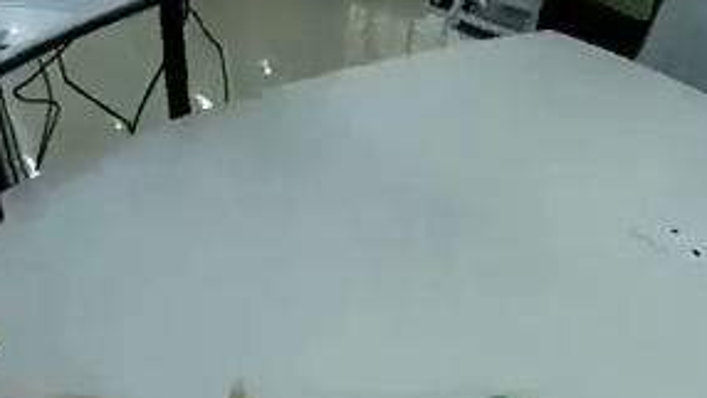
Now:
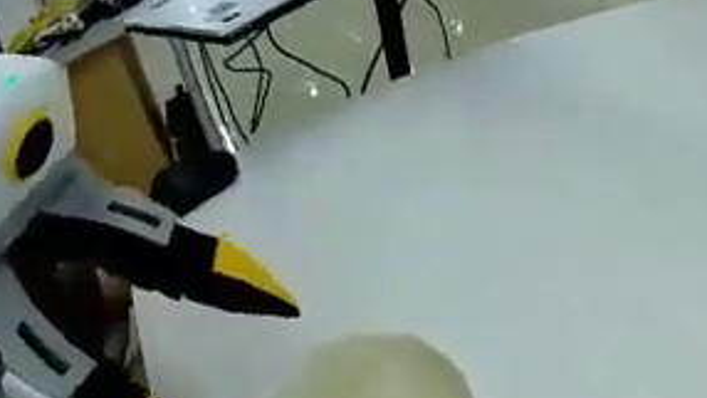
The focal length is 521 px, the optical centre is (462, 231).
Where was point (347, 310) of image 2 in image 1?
[89, 367]
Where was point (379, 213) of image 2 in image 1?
[128, 264]
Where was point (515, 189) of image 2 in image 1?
[265, 241]
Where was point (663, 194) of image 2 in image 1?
[420, 248]
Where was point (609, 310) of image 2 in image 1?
[352, 372]
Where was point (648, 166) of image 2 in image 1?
[408, 219]
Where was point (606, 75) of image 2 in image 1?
[380, 124]
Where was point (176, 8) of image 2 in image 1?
out of view
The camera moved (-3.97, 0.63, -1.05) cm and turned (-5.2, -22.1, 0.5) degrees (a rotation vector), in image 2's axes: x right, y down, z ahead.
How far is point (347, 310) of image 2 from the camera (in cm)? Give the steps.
Match in image 1: (89, 367)
Lens distortion: too large to triangulate
Depth: about 33.6 cm
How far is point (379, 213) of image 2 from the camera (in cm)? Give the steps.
Match in image 1: (128, 264)
Lens distortion: too large to triangulate
Depth: about 40.8 cm
